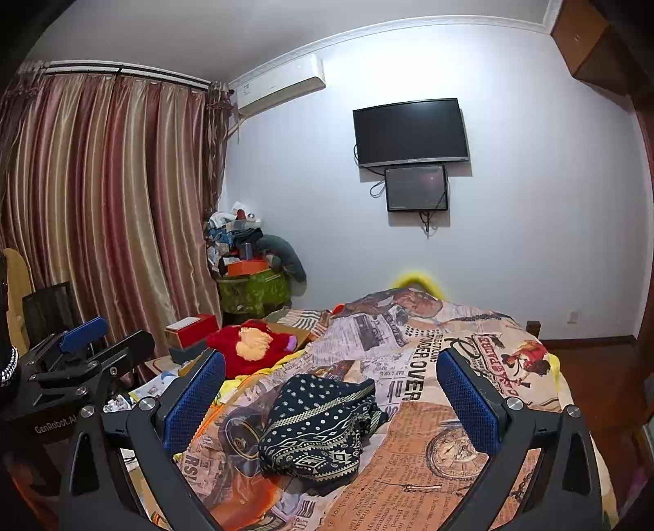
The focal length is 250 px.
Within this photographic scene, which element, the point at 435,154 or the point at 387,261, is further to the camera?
the point at 387,261

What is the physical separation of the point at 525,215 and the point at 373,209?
1.09 metres

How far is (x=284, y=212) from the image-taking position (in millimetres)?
2033

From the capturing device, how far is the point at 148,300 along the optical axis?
4.668 feet

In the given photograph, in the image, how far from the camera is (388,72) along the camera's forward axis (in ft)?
4.50

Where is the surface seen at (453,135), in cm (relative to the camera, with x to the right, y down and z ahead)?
(79.3, -90.5, 128.7)

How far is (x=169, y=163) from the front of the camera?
159.4cm

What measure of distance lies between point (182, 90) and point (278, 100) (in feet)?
3.18

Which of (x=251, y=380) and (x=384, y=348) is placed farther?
(x=384, y=348)

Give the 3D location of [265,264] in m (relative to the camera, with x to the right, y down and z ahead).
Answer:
(-0.495, -0.085, 1.859)

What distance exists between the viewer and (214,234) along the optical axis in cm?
195.5

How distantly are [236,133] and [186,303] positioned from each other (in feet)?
5.56

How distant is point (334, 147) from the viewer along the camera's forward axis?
5.646 feet

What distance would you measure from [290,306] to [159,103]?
7.300 feet

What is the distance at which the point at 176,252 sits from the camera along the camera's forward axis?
167.9 centimetres

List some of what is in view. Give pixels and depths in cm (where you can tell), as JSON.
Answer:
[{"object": "striped curtain", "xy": [102, 213]}, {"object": "red box", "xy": [191, 326], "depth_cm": 113.4}, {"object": "TV", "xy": [408, 130], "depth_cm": 140.4}, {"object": "red plush toy", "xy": [249, 347], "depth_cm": 78.0}]

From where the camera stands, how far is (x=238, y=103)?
183.8 centimetres

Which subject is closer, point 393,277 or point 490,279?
point 490,279
